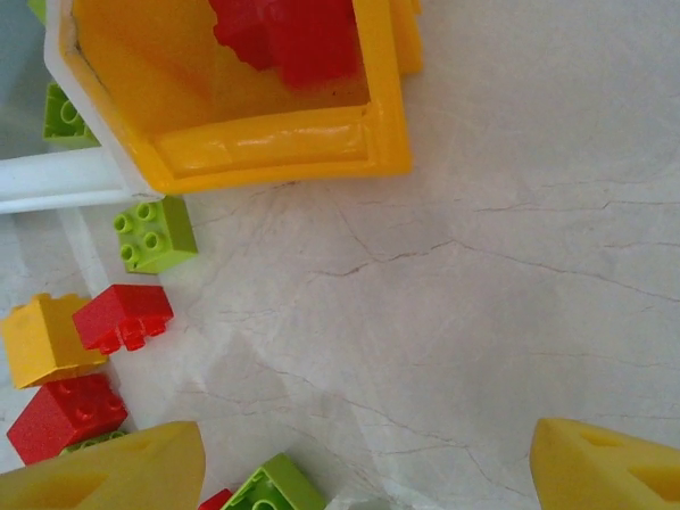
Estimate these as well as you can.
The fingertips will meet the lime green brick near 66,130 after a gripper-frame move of six inches left, one inch up and seven inches forward.
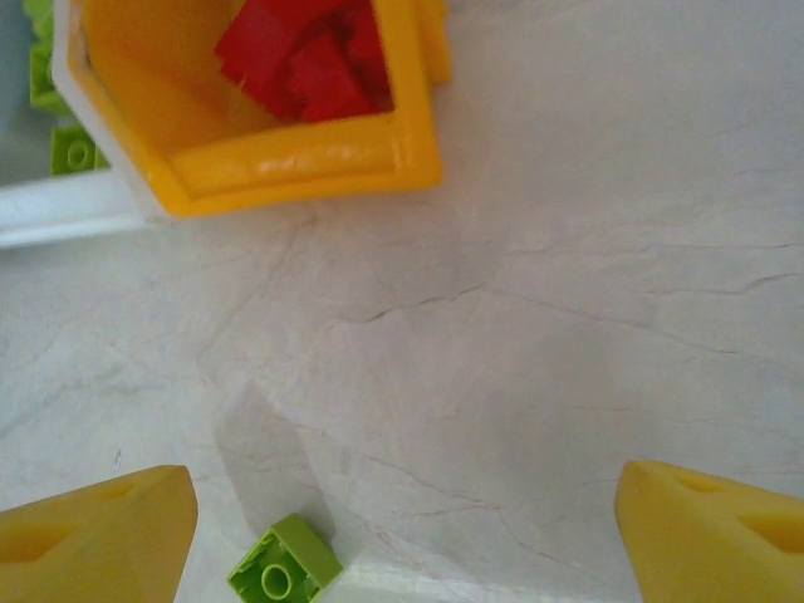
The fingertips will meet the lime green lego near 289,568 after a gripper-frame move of two inches left, four inches down and two inches forward.
